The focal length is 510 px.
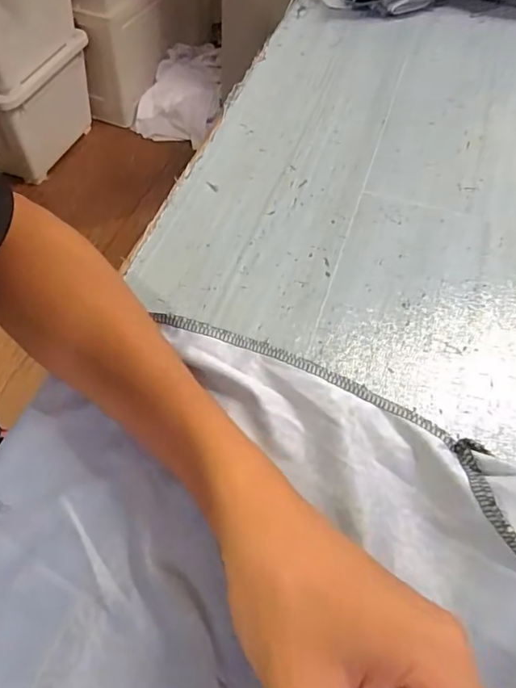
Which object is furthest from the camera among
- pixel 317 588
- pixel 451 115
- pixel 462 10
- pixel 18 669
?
pixel 462 10

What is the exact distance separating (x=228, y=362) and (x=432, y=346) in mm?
131

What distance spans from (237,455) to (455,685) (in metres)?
0.100

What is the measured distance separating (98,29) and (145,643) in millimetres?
1522

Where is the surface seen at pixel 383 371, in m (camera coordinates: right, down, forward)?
(0.074, 0.014, 0.321)

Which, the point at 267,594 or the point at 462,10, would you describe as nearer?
the point at 267,594

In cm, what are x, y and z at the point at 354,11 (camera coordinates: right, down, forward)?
(11.2, -39.6, 56.9)

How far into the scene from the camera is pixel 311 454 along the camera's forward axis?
28.7 centimetres

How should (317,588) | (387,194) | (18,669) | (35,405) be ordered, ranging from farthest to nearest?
(387,194) > (35,405) > (18,669) > (317,588)

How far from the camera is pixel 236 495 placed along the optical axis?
21.0 centimetres

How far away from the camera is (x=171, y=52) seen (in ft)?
5.055

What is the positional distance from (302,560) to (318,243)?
0.762 feet

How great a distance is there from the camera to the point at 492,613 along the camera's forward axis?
25.4cm

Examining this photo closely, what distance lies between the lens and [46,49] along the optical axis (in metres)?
1.212

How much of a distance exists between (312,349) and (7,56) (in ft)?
3.774

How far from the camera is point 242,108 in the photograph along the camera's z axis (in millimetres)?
454

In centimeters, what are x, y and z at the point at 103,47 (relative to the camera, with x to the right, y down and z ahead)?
(-44.7, -86.1, 132.7)

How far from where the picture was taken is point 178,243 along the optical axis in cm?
36.2

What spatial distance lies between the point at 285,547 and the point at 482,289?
0.241 m

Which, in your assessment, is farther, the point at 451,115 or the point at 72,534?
the point at 451,115

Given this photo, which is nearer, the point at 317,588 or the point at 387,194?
the point at 317,588

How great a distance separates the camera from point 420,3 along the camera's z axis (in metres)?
0.576

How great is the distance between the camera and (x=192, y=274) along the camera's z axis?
34.9cm
